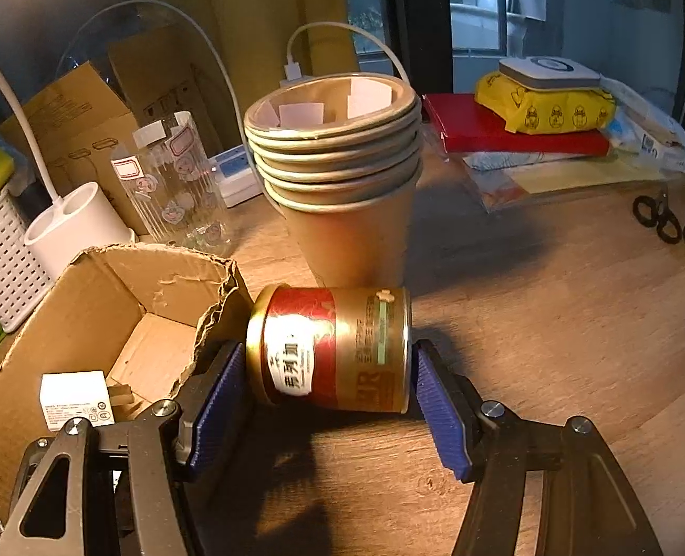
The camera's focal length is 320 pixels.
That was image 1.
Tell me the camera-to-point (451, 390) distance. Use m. 0.086
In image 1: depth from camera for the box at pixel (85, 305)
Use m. 0.154
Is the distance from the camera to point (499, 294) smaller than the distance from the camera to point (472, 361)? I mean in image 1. no
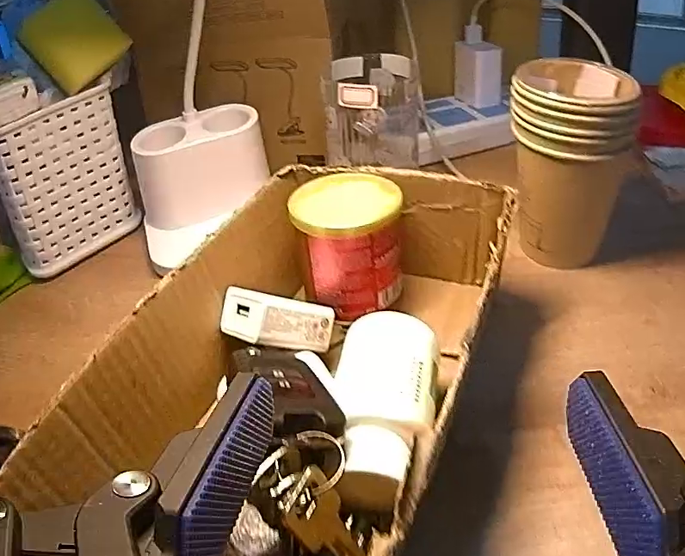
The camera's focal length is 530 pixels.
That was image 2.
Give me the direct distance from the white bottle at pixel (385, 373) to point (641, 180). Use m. 0.300
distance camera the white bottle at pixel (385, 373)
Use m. 0.202
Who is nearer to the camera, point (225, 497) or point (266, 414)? point (225, 497)
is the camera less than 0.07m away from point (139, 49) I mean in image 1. no
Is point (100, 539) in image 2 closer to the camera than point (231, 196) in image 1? yes
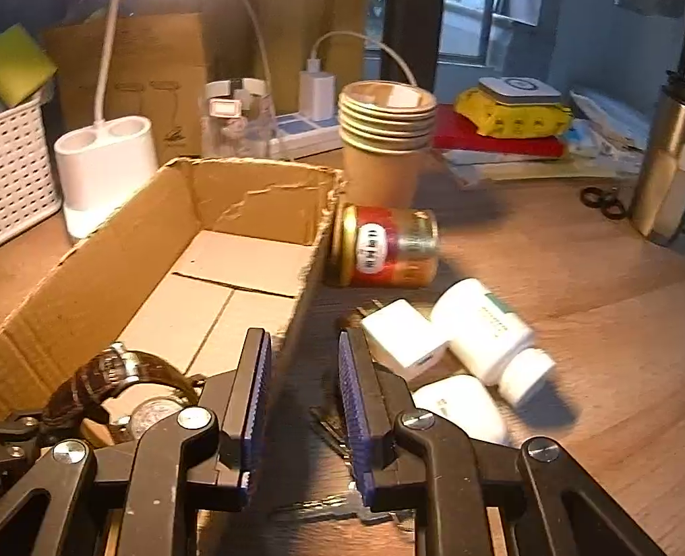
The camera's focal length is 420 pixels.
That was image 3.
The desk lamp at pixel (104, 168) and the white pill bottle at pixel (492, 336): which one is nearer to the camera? white pill bottle
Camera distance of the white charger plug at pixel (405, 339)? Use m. 0.237
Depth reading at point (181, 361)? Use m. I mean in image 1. 0.169
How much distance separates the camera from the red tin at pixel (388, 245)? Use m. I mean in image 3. 0.262
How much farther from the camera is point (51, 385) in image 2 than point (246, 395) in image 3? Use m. 0.183
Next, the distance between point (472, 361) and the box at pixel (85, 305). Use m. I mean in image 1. 0.226
